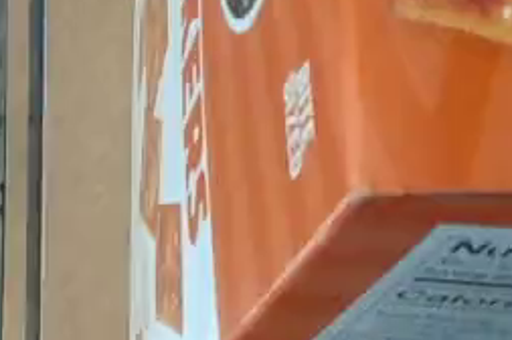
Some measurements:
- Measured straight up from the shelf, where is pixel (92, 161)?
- 0.0 cm
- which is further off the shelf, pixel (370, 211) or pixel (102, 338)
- pixel (370, 211)
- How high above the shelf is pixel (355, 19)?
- 20.7 cm
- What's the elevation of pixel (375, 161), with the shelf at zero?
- 20.8 cm
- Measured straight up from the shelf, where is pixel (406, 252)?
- 19.1 cm
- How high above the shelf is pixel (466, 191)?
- 20.9 cm
